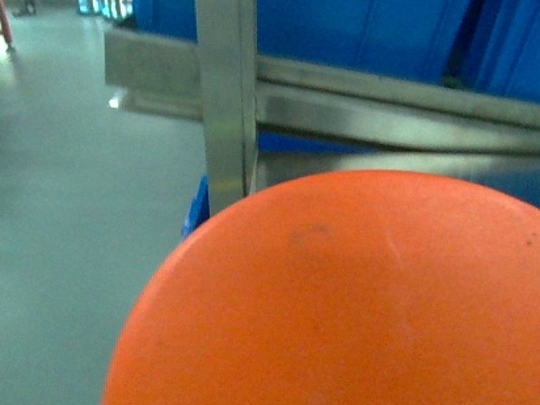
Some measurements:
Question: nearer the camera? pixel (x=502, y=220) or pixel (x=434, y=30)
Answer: Pixel (x=502, y=220)

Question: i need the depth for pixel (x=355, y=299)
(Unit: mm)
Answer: ~75 millimetres

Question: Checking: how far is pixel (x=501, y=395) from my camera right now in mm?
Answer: ~67 millimetres

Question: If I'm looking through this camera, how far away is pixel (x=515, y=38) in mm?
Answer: ~689 millimetres

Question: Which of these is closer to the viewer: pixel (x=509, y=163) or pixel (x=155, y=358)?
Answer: Pixel (x=155, y=358)

